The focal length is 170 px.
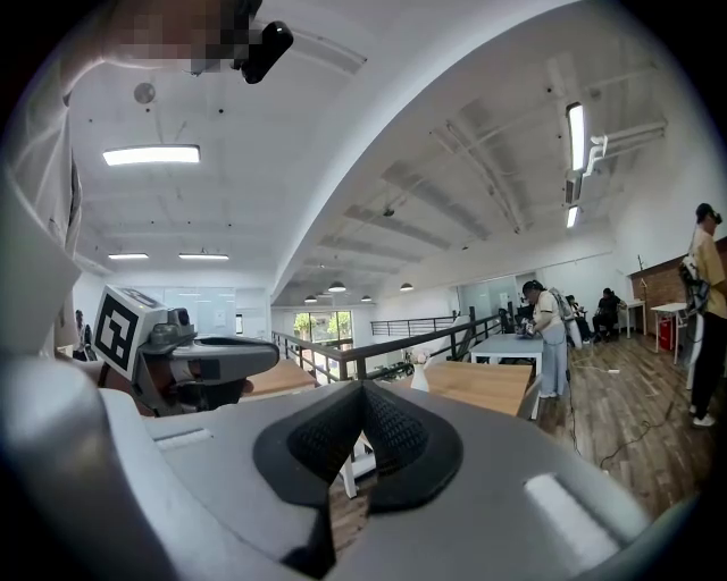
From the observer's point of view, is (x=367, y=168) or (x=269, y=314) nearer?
(x=367, y=168)

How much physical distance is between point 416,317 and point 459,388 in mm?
6258

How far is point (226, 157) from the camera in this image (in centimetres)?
178.6

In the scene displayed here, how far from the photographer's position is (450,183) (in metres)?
2.805

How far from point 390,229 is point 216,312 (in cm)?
545.9

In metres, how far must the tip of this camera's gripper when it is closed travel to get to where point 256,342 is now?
0.125

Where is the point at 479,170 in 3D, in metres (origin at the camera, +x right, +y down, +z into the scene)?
(2.117, -2.233, 2.332)

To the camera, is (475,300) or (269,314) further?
(475,300)

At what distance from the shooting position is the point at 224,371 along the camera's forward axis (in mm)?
129

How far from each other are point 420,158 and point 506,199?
7.419ft

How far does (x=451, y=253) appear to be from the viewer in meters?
6.212

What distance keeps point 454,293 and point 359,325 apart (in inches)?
164.65

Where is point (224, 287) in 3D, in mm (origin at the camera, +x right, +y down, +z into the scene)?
(-4120, -210, 4336)

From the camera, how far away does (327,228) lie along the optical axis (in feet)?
5.467

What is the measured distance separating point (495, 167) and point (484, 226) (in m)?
2.793

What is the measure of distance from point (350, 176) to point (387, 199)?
2.719m

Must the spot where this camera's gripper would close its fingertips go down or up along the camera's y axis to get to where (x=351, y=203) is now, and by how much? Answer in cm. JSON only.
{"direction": "up", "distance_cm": 79.4}

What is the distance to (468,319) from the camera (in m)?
5.456

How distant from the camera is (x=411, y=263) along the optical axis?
7403 mm

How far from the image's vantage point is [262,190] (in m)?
2.661

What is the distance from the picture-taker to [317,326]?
7088mm

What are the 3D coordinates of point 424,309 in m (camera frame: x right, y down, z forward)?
(2.558, 0.603, 6.825)

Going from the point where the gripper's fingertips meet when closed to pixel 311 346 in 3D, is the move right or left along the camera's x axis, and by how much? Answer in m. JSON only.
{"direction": "left", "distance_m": 0.528}

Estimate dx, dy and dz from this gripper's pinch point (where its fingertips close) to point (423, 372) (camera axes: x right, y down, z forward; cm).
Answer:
(35.0, 38.7, 78.2)

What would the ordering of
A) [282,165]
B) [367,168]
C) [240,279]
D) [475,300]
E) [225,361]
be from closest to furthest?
[225,361], [367,168], [282,165], [240,279], [475,300]

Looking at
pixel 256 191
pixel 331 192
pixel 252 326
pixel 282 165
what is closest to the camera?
pixel 331 192

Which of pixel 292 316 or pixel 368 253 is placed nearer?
pixel 368 253
